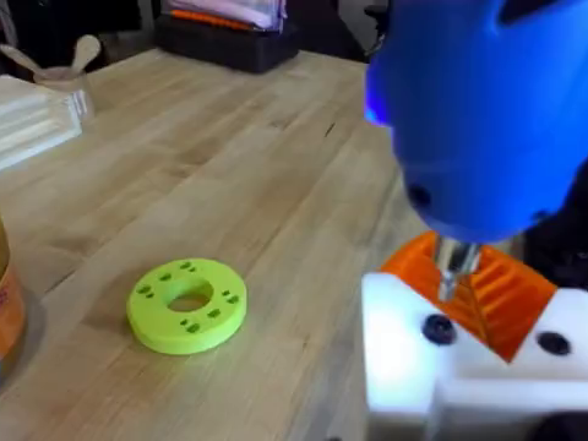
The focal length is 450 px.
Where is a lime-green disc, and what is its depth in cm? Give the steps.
Position in the image: (179, 332)
Opposite edges: (128, 306), (245, 306)
Apparent size = 245 - 128 = 117 px
Actual size ≈ 8.7 cm
Depth = focal length * actual size / apparent size = 450 * 8.7 / 117 = 33.5 cm
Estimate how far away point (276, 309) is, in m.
0.37
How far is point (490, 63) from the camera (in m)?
0.07
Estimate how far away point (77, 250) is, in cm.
40.3
